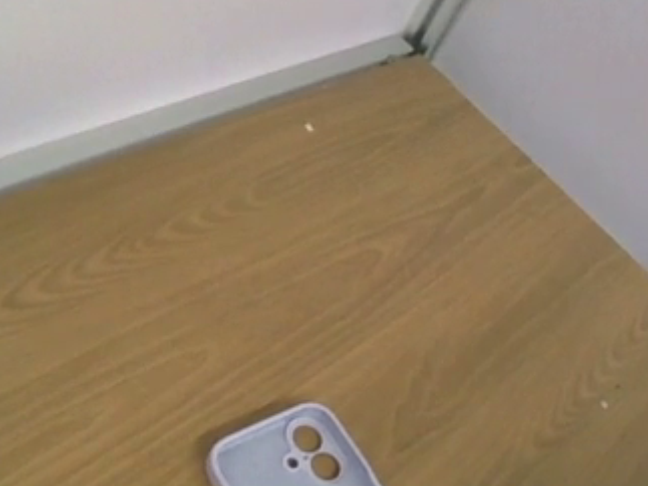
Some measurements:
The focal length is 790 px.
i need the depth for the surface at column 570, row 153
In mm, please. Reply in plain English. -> The distance between the lens and the surface at column 570, row 153 is 712 mm.
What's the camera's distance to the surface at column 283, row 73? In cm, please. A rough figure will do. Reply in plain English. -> The estimated depth of the surface at column 283, row 73 from the camera is 63 cm.
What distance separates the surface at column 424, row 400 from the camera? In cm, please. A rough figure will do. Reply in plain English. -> The z-distance from the camera to the surface at column 424, row 400 is 45 cm.
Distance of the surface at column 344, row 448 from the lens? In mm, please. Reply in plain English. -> The surface at column 344, row 448 appears at a camera distance of 406 mm.
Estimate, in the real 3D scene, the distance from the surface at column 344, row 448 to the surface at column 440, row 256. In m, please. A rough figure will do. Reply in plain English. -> The segment joining the surface at column 344, row 448 and the surface at column 440, row 256 has a length of 0.18 m.
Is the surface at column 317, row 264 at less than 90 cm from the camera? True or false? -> true
